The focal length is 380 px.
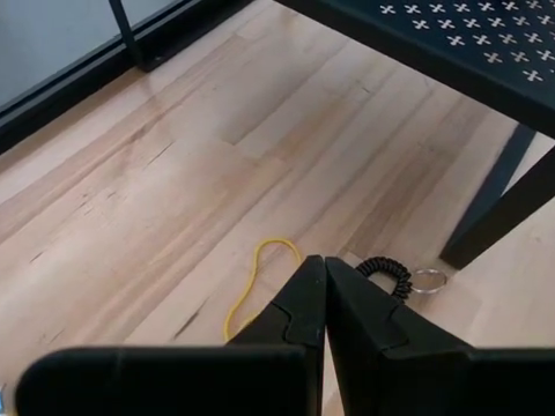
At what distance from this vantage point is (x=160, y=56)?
0.349m

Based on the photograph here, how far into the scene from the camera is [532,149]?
0.964 ft

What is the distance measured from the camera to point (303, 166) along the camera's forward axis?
0.285 metres

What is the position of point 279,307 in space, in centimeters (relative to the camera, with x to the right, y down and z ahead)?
(0.0, 1.9, 7.2)

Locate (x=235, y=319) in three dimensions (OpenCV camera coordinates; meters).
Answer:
(-0.025, 0.068, 0.227)

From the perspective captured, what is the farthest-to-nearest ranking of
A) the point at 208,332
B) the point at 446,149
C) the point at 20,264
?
the point at 446,149 > the point at 20,264 > the point at 208,332

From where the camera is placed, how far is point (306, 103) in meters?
0.319

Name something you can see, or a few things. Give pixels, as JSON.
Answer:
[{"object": "black coil ring", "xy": [386, 272]}, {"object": "yellow band", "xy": [253, 276]}]

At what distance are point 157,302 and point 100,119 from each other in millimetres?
167

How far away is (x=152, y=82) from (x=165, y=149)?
79mm

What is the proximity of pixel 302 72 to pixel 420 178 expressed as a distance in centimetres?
14.5

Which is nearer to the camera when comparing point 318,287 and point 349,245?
point 318,287

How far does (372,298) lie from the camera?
7.5 centimetres

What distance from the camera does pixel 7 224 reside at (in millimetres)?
261

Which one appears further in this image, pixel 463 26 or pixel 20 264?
pixel 20 264

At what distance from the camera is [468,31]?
152 mm

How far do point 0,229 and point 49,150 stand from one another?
0.227ft

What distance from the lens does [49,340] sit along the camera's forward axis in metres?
0.222
